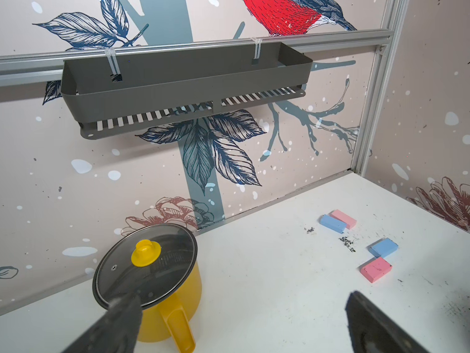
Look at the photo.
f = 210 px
- the yellow pot at [148, 265] along-axis offset from the gripper tips (inches): 7.5
- the yellow pot at [148, 265] L/R of the gripper: left
